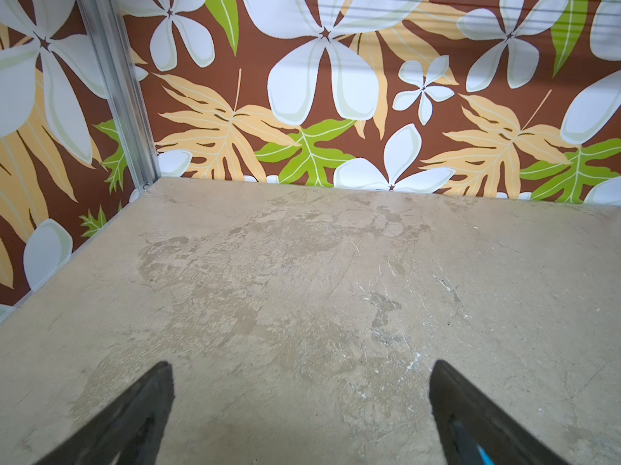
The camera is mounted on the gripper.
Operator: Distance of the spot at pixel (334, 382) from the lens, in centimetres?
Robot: 20.9
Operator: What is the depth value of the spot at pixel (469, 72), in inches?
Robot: 16.3
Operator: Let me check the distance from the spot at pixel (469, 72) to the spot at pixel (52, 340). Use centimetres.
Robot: 60.4
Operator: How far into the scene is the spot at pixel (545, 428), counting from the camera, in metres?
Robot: 0.195
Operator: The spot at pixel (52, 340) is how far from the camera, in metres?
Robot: 0.217
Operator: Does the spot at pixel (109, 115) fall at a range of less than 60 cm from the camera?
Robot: Yes
